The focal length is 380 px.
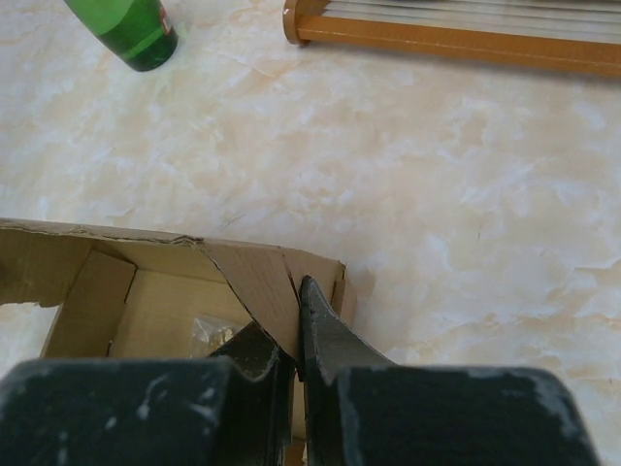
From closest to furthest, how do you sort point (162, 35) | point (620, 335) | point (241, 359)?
1. point (241, 359)
2. point (620, 335)
3. point (162, 35)

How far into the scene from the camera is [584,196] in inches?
9.18

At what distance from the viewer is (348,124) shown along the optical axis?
0.969 feet

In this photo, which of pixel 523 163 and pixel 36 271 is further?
pixel 523 163

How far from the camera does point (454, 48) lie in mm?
266

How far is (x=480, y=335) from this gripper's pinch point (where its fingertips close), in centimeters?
13.3

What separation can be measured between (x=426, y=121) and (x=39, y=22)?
1.608 ft

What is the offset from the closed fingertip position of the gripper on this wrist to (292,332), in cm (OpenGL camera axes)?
(-0.1, -0.4, 5.5)

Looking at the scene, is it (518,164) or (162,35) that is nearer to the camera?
(518,164)

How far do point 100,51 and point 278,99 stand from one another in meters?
0.24

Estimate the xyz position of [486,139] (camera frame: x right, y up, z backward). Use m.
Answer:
(0.122, 0.067, -0.262)

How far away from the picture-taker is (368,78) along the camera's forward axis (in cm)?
30.6

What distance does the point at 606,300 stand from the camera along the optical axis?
212 mm

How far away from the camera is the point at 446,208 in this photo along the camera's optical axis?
25.3 centimetres

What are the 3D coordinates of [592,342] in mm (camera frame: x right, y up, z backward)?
(155, -58, -207)

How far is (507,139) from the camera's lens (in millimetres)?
259

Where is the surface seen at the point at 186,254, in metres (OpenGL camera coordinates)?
(-0.086, -0.013, -0.264)

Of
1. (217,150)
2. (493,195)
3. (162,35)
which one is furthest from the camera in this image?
(162,35)

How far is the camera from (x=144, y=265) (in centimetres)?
28.8

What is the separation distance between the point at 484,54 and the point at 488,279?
155 millimetres

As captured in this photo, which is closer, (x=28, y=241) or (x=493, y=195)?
(x=28, y=241)

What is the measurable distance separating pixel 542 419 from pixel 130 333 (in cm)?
29.5

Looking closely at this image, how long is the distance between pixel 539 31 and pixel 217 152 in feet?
0.85

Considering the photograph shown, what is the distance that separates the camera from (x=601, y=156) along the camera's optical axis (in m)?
0.24

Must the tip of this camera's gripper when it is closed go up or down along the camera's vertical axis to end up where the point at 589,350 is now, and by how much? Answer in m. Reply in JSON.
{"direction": "down", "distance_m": 0.043}

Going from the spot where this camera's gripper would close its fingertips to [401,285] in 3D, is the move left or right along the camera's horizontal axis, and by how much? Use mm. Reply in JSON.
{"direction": "right", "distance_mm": 62}

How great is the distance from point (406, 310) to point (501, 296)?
0.06 metres
